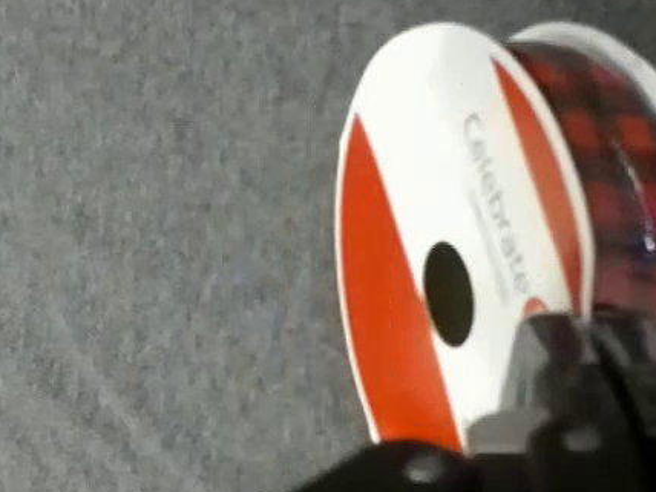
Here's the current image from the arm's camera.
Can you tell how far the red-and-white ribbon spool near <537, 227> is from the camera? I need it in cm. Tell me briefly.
The camera is 17.2 cm from the red-and-white ribbon spool near <537, 227>.
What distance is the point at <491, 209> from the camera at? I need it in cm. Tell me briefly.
The camera is 18.2 cm from the point at <491, 209>.
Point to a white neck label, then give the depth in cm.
The camera can't see the white neck label from here.
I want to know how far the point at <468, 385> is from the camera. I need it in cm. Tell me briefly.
Roughly 19.7 cm.
